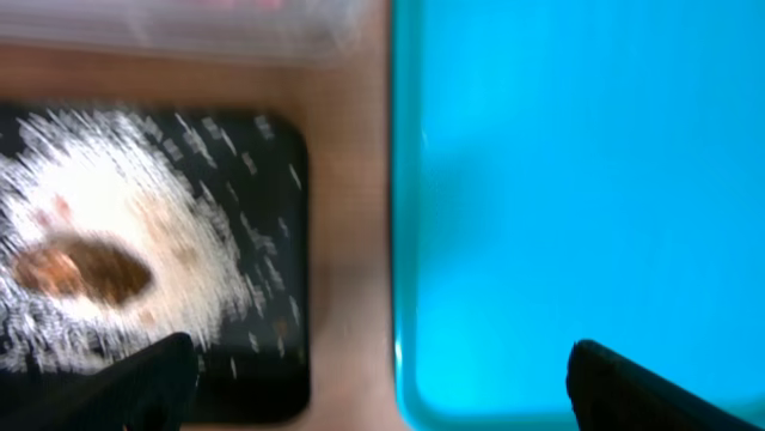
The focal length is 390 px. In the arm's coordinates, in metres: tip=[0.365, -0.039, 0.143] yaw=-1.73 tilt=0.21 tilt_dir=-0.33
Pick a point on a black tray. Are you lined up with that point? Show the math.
Black tray: pixel (261, 396)
Spot straight below the gripper: (373, 212)
Gap right in the picture ≈ -0.075 m
Gap up in the picture ≈ -0.122 m
Picture right, in the arm's axes = (cos(yaw), sin(yaw)) = (cos(-1.73), sin(-1.73)) = (-0.159, -0.987)
Picture up, in the arm's axes = (-sin(yaw), cos(yaw)) = (0.987, -0.159)
Move = gap right × picture right + gap up × picture up = -0.075 × (-0.159, -0.987) + (-0.122) × (0.987, -0.159) = (-0.108, 0.093) m
Target = tip + move = (0.365, -0.039) + (-0.108, 0.093) = (0.257, 0.054) m
Distance to move = √((-0.108)² + 0.093²) = 0.143 m
Lined up (within 0.02 m)? 0.143 ≥ 0.02, so no
